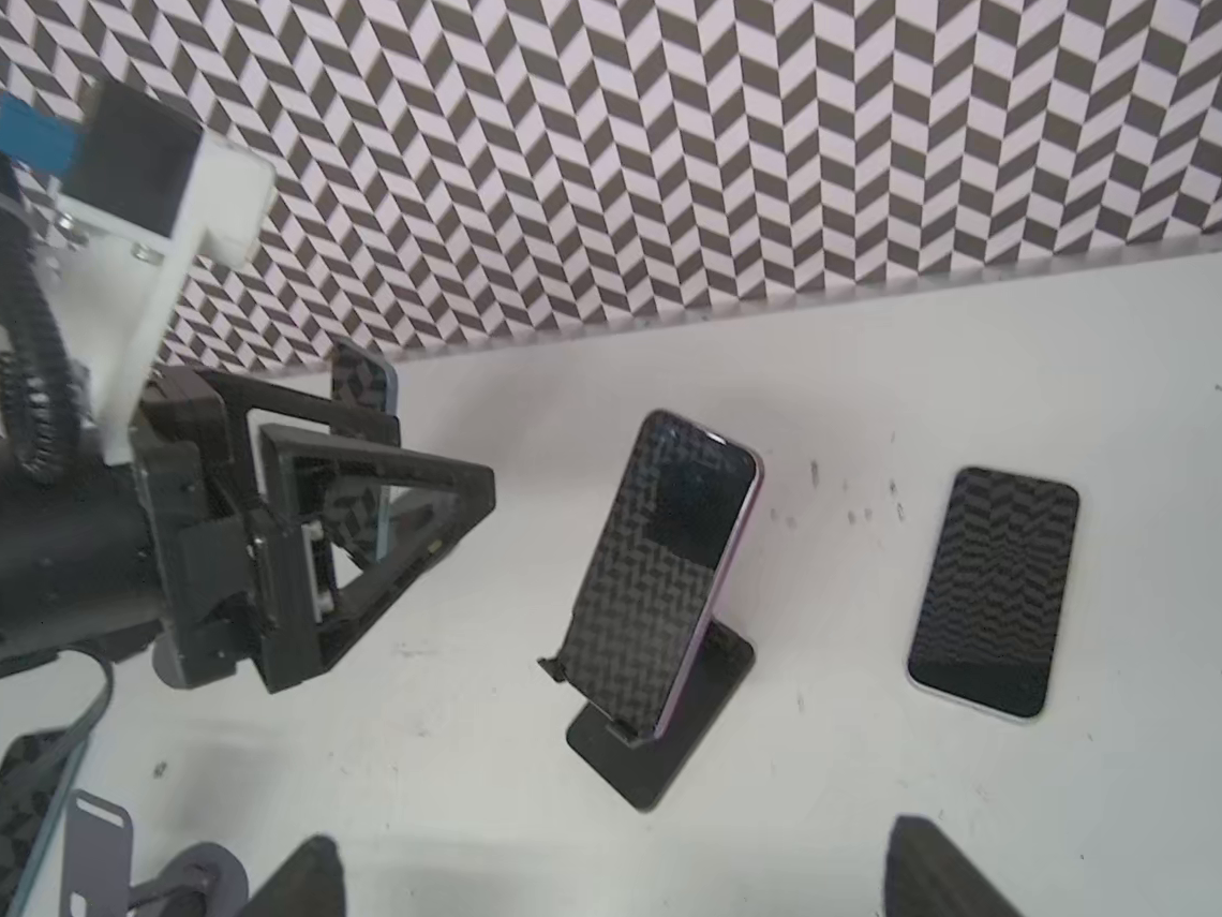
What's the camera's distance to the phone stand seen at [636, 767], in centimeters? 42.4 cm
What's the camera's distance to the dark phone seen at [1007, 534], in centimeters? 44.4 cm
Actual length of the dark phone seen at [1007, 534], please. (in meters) 0.147 m
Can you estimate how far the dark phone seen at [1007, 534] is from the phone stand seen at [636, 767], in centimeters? 26.3 cm
